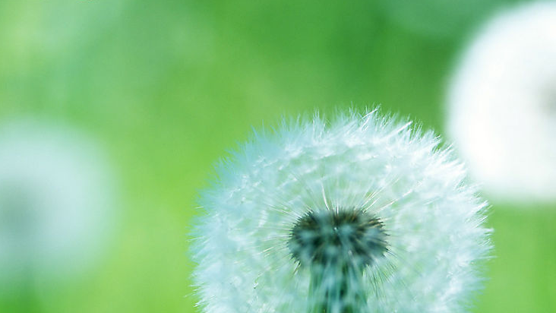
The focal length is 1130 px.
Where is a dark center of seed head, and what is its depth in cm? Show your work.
Pixel: (338, 238)
Edges: (289, 240), (386, 236)
Size in the image = sqrt((386 - 289)^2 + (240 - 236)^2) = 97 px
True size: about 1.3 cm
Distance = focal length * true size / size in the image = 1130 * 1.3 / 97 = 15.1 cm
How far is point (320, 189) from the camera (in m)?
0.154
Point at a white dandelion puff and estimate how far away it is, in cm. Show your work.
Pixel: (339, 242)
Edges: (196, 268), (483, 217)
Size in the image = sqrt((483 - 196)^2 + (268 - 217)^2) = 291 px
True size: about 4.0 cm
Distance = focal length * true size / size in the image = 1130 * 4.0 / 291 = 15.5 cm
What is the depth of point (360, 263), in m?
0.148
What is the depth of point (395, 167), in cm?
15.6
